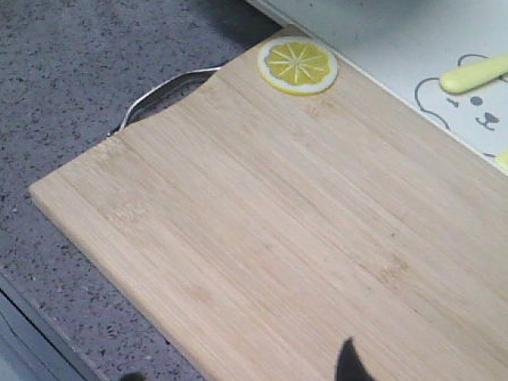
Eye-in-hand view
Not the length, the width: how wide is the lemon seen at <297, 65>?
A: 6cm
B: 3cm
A

depth from camera for the lemon seen at <297, 65>
A: 26cm
B: 17cm
C: 41cm
D: 64cm
C

